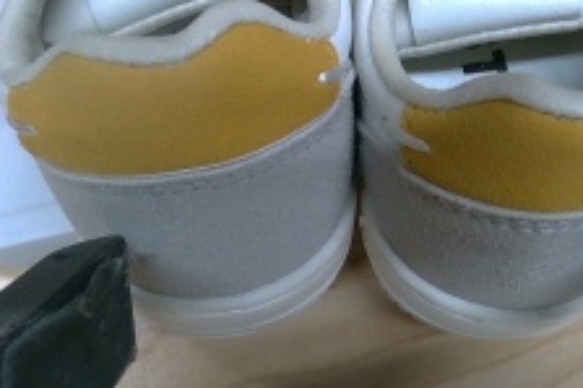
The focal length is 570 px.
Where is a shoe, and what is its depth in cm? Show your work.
Position in the image: (243, 134)
Opposite edges: (16, 127), (352, 127)
Span in the image = 352 - 16 = 336 px
Physical span ≈ 4.8 cm
Distance from the camera = focal length * physical span / span in the image = 570 * 4.8 / 336 = 8.1 cm
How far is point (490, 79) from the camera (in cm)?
7.1
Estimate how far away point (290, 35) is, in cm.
7.2
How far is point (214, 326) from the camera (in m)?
0.105
